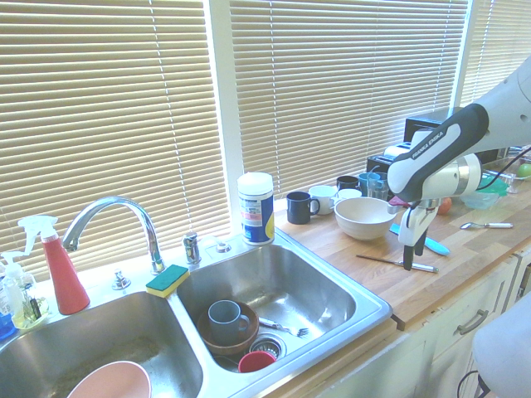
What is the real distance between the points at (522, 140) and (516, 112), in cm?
4.9
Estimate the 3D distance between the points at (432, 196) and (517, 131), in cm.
21.3
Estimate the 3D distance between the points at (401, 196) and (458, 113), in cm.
19.6
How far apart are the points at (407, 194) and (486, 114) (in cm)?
20.3
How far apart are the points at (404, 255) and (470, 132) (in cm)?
40.2
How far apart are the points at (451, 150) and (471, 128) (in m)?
0.047
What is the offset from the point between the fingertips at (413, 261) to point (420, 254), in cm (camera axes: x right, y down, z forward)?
2.8, -1.6, 2.3
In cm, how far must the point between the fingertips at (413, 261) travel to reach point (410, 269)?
4.9
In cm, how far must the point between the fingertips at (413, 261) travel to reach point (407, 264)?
5.4
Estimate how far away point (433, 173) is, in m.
0.583
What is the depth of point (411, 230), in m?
0.730
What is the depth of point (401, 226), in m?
0.742
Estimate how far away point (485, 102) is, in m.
0.478
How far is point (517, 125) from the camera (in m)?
0.450
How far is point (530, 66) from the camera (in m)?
0.418
